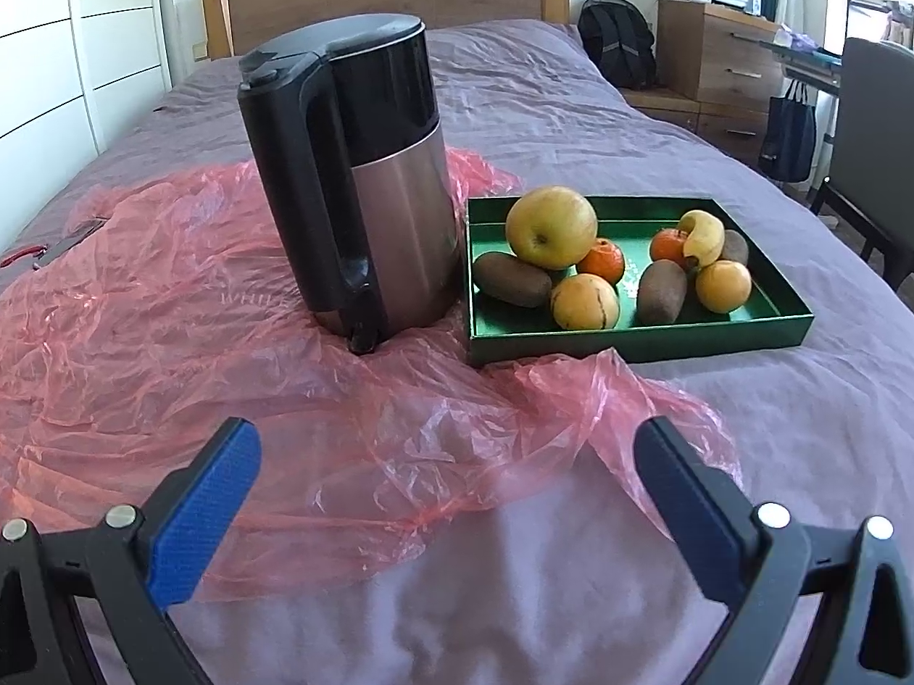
Operator: To look directly at the green tray at 642,344, should a person facing the camera head-on turn left or right?
Robot: Left.
Operator: Which vertical edge of the picture, right or left, is furthest from the small banana at 701,234?
Robot: Left.
Operator: If the left and right halves of the photo were swapped, would the part of the green tray at 642,344 end up in the left half?
Robot: Yes.
Operator: From the camera's view, the small banana at 701,234 is on which side of the large yellow apple at 550,226: right or left?
Robot: Right.
